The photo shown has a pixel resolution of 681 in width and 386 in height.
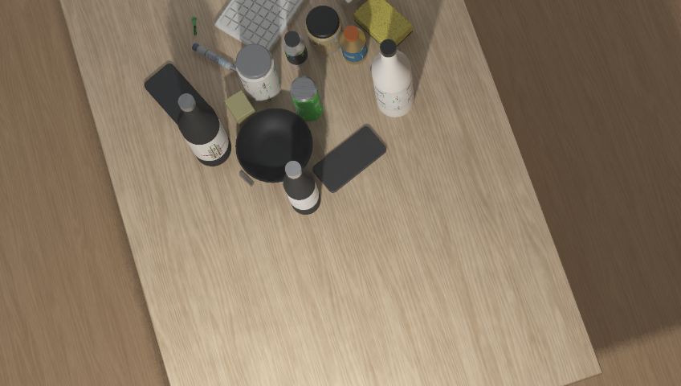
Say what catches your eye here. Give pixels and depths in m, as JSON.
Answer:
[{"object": "bottle", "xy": [295, 49], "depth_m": 2.933}, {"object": "sponge", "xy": [382, 22], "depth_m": 2.992}]

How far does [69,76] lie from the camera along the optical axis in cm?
370.1

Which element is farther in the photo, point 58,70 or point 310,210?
point 58,70

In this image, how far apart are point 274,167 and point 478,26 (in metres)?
0.911

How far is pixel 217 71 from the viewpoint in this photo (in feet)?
9.939

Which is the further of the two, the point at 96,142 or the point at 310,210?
the point at 96,142

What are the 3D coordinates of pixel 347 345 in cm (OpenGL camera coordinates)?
(1.3, -29.6, -286.0)

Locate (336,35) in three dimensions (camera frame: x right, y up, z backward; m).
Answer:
(-0.009, 0.314, -2.942)

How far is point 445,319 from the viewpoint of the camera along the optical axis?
285.8 cm

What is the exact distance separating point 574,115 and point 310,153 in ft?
2.980

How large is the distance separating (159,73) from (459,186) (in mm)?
662

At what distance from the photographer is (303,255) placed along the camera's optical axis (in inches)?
114.72

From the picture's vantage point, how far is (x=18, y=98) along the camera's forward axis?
12.130 feet

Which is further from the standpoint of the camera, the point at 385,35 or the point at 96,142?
the point at 96,142

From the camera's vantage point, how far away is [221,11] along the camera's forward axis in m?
3.063

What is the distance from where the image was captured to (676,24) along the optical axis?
3.608 meters

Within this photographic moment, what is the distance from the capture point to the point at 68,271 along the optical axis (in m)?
3.570

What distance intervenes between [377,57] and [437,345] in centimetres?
56.7
